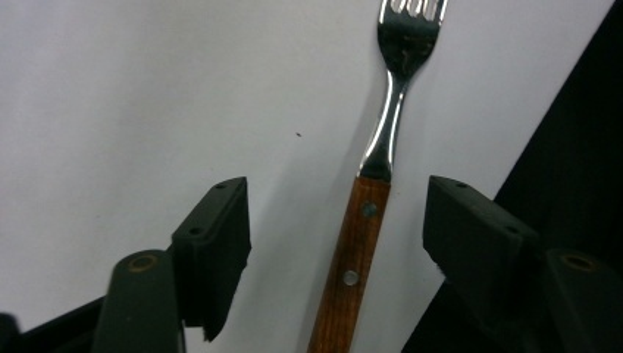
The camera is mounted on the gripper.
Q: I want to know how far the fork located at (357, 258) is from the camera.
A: Approximately 12.6 cm.
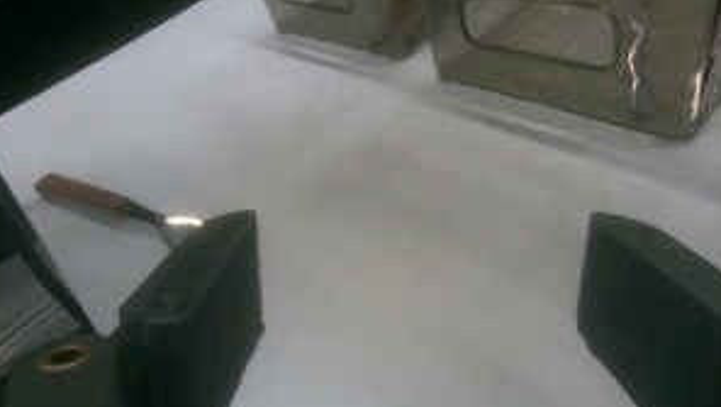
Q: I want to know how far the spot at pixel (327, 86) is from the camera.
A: Approximately 36.0 cm.
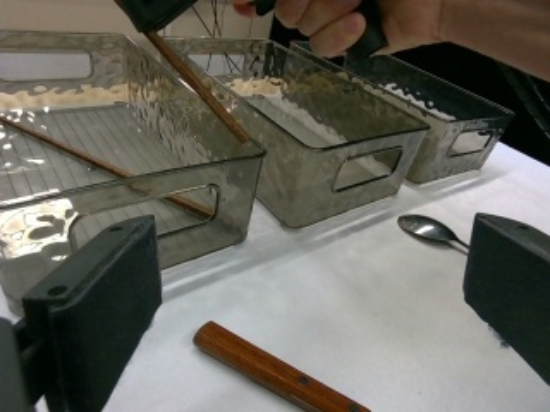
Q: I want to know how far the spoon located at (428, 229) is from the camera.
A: Approximately 33.5 cm.
